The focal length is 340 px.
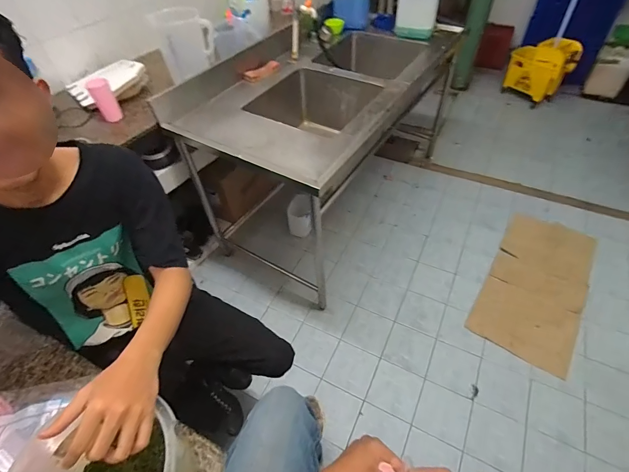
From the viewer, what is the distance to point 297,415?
57.4 cm

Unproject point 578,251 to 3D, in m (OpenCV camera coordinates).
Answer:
(1.296, 0.075, 1.657)

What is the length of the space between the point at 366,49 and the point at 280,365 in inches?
68.98

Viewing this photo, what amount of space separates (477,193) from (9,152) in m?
2.144

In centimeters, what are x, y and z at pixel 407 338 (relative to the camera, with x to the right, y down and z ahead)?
(42.7, 47.1, 154.4)

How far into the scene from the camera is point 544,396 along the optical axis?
136.3cm

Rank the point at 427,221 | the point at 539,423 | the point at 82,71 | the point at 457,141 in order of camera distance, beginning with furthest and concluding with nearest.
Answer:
the point at 457,141, the point at 427,221, the point at 82,71, the point at 539,423

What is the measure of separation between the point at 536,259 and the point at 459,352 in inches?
25.56

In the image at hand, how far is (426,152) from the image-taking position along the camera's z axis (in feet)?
7.638

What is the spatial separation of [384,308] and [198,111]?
120.2cm

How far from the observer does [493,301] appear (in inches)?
66.44

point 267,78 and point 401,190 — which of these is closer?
point 267,78

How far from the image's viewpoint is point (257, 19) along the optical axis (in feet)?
5.170

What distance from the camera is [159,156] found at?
1.411 meters

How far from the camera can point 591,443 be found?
1.233m

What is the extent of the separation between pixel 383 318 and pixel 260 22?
4.969 feet

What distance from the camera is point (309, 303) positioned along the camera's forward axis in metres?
1.669

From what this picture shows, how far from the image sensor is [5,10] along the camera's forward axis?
47.95 inches

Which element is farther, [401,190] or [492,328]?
[401,190]

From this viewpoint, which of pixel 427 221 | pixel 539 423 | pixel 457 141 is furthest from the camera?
pixel 457 141

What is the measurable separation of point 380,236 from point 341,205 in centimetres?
31.1

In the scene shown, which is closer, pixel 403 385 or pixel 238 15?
pixel 403 385

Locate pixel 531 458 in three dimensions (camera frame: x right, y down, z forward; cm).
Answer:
(83.8, 86.1, 130.7)
